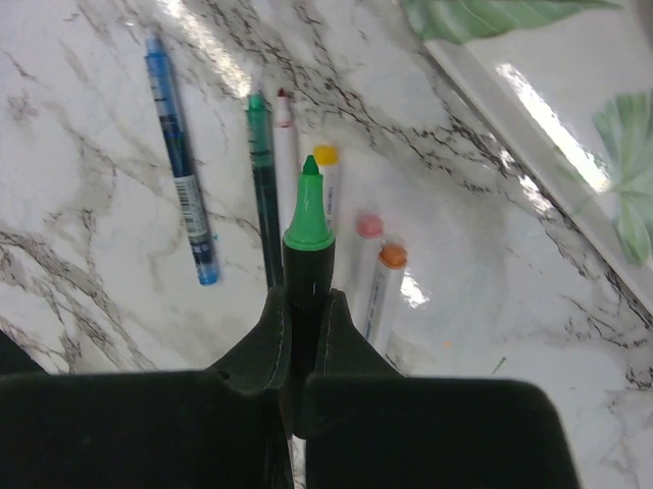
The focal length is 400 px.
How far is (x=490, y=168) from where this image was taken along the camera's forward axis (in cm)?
16.8

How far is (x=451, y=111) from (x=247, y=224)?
107mm

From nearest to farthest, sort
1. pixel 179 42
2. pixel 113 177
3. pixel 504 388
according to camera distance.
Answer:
1. pixel 504 388
2. pixel 179 42
3. pixel 113 177

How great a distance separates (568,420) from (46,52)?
31.7 cm

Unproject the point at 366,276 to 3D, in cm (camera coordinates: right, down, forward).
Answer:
(1.8, 1.5, 19.5)

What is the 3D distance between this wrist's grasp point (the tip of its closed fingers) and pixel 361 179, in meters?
0.062

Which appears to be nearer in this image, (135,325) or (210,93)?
(210,93)

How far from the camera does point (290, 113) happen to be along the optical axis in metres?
0.173

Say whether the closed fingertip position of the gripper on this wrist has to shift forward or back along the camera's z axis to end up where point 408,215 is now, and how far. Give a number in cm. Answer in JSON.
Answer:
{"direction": "forward", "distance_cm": 3.3}

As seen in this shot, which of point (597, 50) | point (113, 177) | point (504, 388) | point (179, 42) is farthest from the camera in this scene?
point (113, 177)

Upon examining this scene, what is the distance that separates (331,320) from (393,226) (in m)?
0.086

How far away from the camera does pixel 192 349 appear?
0.786 ft

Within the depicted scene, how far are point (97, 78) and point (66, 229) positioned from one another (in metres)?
0.087

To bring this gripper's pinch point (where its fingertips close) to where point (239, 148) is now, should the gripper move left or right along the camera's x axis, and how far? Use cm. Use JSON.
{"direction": "left", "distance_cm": 3.5}

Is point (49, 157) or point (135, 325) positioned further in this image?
point (135, 325)

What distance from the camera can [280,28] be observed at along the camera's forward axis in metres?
0.161

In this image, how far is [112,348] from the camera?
9.91 inches

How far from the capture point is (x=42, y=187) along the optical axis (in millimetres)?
213

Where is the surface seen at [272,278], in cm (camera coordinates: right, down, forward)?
(-2.8, 1.6, 19.9)

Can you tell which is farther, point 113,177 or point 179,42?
point 113,177

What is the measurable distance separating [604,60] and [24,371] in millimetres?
372

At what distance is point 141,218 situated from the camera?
20.9 cm

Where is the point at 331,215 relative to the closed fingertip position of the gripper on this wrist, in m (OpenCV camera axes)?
(0.007, -0.034, 0.033)

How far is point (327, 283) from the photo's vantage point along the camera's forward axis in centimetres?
12.6

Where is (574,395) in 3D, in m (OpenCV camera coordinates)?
(0.126, 0.077, 0.204)

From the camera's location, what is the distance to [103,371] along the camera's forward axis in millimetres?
262

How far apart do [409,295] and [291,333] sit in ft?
0.354
